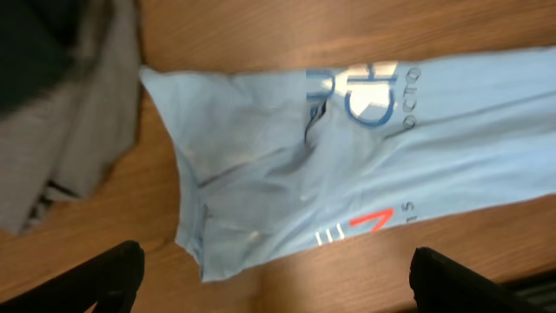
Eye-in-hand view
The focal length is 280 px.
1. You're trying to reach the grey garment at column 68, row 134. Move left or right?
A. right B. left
B.
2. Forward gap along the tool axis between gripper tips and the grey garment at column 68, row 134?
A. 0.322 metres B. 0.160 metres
B.
